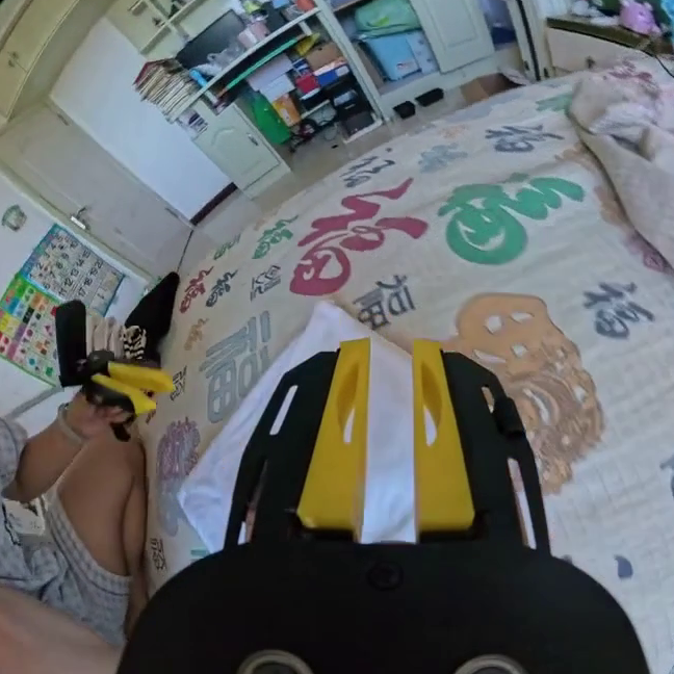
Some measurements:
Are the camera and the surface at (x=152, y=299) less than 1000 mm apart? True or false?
True

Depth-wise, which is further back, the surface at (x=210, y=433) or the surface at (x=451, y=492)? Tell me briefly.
The surface at (x=210, y=433).

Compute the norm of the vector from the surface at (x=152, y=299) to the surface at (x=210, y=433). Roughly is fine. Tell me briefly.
Straight line: 509 mm.

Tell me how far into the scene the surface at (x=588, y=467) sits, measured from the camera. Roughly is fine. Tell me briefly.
I'd say 140 mm.

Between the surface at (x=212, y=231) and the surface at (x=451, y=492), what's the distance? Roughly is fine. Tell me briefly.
About 2681 mm apart.

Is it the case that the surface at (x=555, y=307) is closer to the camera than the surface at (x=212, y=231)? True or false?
True

